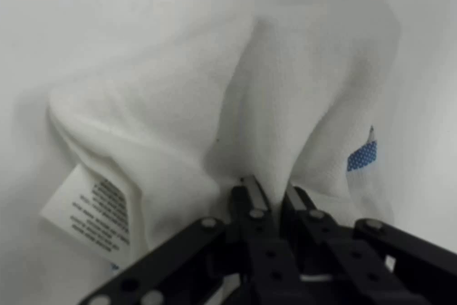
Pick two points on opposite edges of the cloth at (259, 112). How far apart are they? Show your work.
Real span ≈ 14.5 cm
Opposite edges: (67, 143), (377, 94)
Apparent span = √((377 - 67)² + (143 - 94)²) = 314 px
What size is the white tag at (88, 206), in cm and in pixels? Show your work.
Real span ≈ 4.0 cm
Opposite edges: (59, 187), (128, 233)
Apparent span = √((128 - 59)² + (233 - 187)²) = 83 px
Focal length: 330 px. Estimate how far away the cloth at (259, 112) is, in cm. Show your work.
Distance from the camera = focal length · real span / apparent span = 330 · 14.5 / 314 = 15.2 cm
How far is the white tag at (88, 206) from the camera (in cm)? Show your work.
Distance from the camera = focal length · real span / apparent span = 330 · 4.0 / 83 = 15.9 cm
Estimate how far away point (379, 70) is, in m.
0.153
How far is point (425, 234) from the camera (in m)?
0.211
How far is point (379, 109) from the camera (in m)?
0.189
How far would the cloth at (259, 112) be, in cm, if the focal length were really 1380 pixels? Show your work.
Distance from the camera = focal length · real span / apparent span = 1380 · 14.5 / 314 = 63.7 cm
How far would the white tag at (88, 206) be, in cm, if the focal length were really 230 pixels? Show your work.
Distance from the camera = focal length · real span / apparent span = 230 · 4.0 / 83 = 11.1 cm
